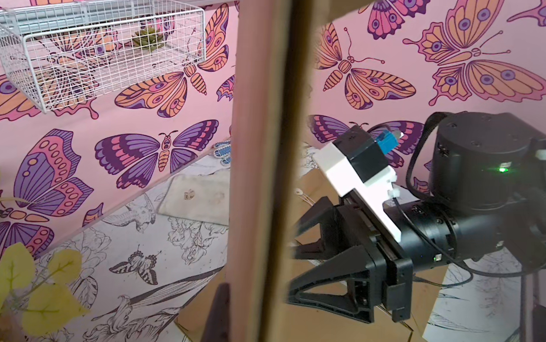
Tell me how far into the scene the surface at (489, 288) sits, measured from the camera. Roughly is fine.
Approximately 0.62 metres.
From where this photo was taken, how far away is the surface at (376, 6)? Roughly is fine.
Its depth is about 0.70 metres.
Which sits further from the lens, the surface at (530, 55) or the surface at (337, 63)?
The more distant is the surface at (337, 63).
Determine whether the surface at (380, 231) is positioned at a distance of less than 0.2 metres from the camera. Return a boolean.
False
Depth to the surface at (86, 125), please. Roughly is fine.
Depth: 0.53 metres.
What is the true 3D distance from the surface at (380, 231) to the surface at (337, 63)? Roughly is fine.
I'd say 0.64 metres.
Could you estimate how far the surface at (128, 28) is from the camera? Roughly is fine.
About 0.51 metres from the camera.
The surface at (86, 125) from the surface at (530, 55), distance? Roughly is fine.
Estimated: 0.87 metres.
